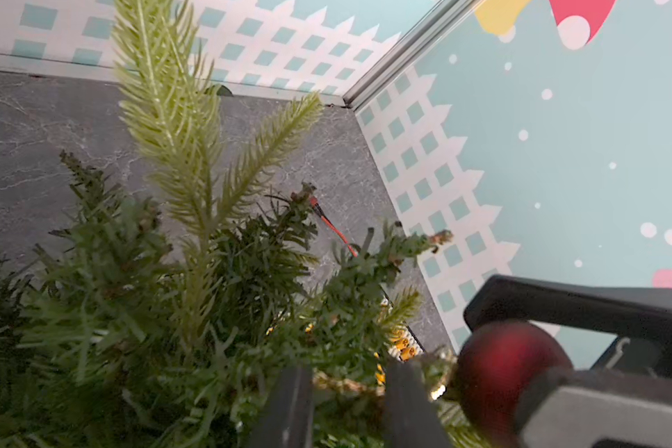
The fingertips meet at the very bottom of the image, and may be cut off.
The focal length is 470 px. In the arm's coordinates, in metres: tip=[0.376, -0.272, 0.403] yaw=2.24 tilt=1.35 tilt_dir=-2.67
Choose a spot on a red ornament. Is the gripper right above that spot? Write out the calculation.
Red ornament: at (500, 380)
Where the gripper would land: (341, 436)
Offset right in the picture ≈ 0.026 m
Offset up in the picture ≈ 0.010 m
Picture right, in the arm's axes = (cos(yaw), sin(yaw)) = (cos(2.24), sin(2.24)) = (-0.620, 0.784)
Picture up, in the arm's axes = (-sin(yaw), cos(yaw)) = (-0.784, -0.620)
Move = offset right * picture right + offset up * picture up = 0.026 * (-0.620, 0.784) + 0.010 * (-0.784, -0.620) = (-0.024, 0.014) m
Target = tip + move = (0.376, -0.272) + (-0.024, 0.014) = (0.352, -0.258) m
Distance to move = sqrt((-0.024)^2 + 0.014^2) = 0.028 m
Lined up (within 0.02 m)? 0.028 >= 0.02, so no
